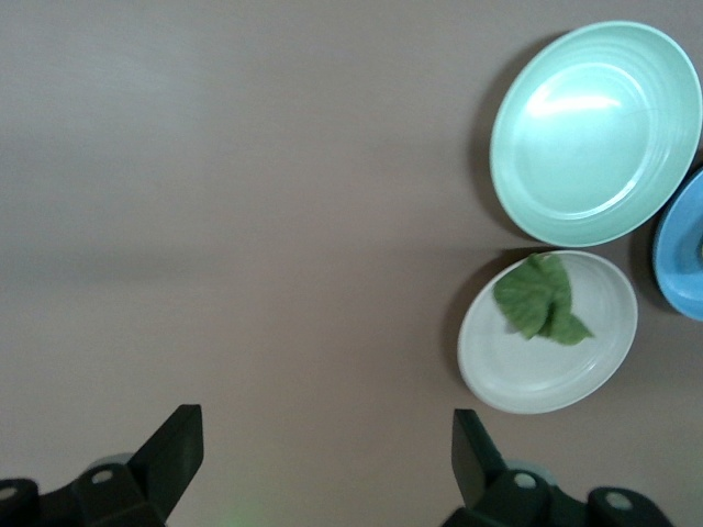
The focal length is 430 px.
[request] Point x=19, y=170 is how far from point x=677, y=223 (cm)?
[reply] 64.2 cm
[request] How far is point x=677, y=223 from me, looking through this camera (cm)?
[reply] 43.6 cm
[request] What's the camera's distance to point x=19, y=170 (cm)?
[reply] 38.4 cm
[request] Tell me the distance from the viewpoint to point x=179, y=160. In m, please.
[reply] 0.391 m
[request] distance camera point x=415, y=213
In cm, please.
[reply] 42.7 cm
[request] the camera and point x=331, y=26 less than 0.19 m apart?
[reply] Nope
